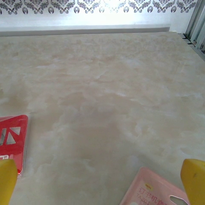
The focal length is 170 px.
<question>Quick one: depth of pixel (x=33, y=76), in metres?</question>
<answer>roughly 0.283 metres</answer>
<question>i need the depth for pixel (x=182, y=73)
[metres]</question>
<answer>roughly 0.304 metres</answer>
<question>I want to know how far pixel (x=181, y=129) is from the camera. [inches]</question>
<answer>roughly 8.5 inches</answer>
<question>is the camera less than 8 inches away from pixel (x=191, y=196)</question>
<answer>yes</answer>
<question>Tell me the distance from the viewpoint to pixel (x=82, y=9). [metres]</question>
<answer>roughly 0.401 metres</answer>
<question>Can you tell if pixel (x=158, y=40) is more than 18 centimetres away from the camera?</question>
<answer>yes</answer>
